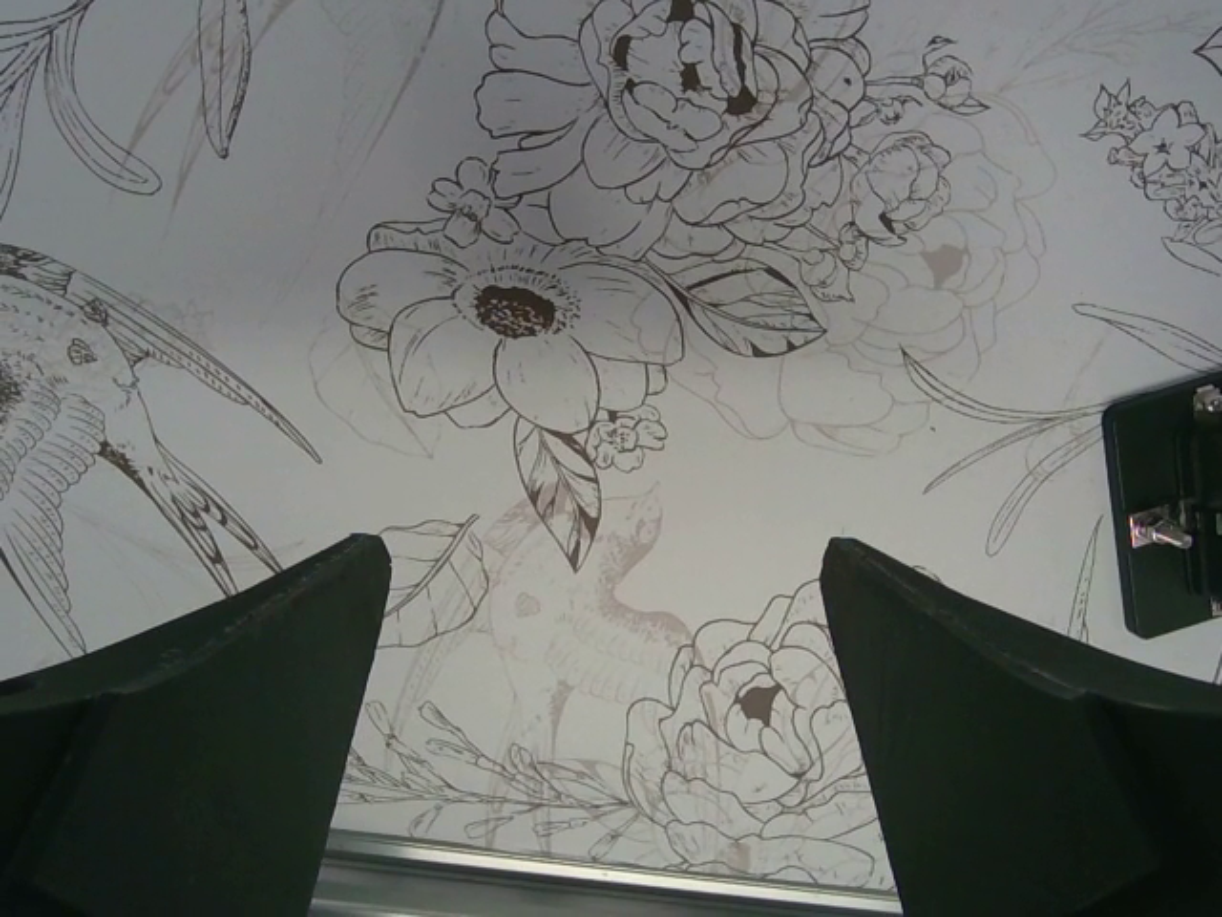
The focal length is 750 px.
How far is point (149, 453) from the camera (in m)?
0.220
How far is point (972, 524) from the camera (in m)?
0.246
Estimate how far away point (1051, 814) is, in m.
0.073
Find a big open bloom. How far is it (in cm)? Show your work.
Pixel: (506, 325)
Edge pixels: (339, 309), (679, 357)
Size in pixels = √((679 − 339)² + (357 − 309)²) = 343 px
Real size ≈ 10.0 cm
Depth = focal length × real size ÷ size in pixels = 750 × 10.0 ÷ 343 = 21.9 cm
